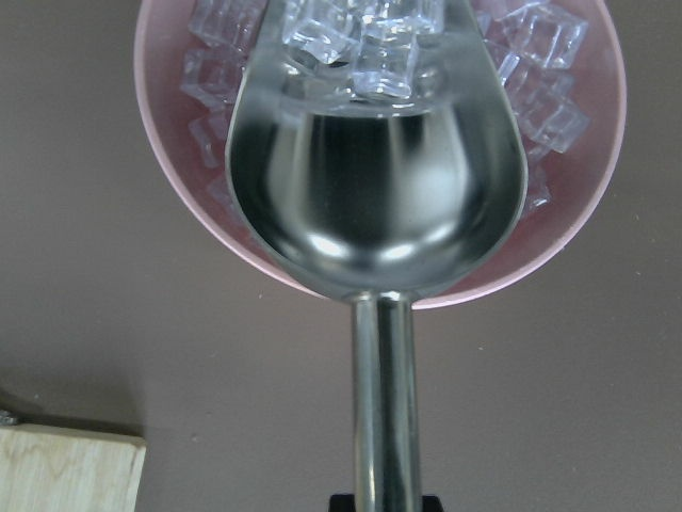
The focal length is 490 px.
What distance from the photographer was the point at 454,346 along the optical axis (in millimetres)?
278

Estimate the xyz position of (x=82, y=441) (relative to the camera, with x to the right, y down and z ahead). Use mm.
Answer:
(-123, 88, 232)

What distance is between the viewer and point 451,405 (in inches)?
10.73

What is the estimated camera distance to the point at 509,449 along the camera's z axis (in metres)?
0.272

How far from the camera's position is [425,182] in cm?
11.3

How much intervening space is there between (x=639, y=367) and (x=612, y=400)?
0.027 metres

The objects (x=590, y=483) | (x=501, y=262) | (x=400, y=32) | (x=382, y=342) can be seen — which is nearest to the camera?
(x=382, y=342)

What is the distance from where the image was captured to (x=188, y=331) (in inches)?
10.33

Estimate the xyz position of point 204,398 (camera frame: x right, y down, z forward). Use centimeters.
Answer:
(-7.2, 7.5, 25.8)

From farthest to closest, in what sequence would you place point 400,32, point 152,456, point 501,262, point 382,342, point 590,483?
point 590,483, point 152,456, point 501,262, point 400,32, point 382,342

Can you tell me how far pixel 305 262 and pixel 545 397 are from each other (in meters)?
0.221

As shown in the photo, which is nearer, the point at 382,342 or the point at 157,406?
the point at 382,342

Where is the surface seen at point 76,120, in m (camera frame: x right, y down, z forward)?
(-0.148, -0.075, 0.274)

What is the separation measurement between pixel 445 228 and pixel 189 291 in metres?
0.188

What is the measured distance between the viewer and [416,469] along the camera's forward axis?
100mm

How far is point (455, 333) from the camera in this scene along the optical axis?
0.280 metres

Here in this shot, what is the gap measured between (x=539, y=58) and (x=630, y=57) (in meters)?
0.141

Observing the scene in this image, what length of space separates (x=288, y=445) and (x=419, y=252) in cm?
18.5

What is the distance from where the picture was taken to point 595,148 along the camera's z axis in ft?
0.720

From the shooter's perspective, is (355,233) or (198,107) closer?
(355,233)

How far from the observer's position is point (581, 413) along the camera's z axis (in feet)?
0.921

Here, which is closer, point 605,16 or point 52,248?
point 605,16

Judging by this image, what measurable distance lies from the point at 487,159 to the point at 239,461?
0.207m
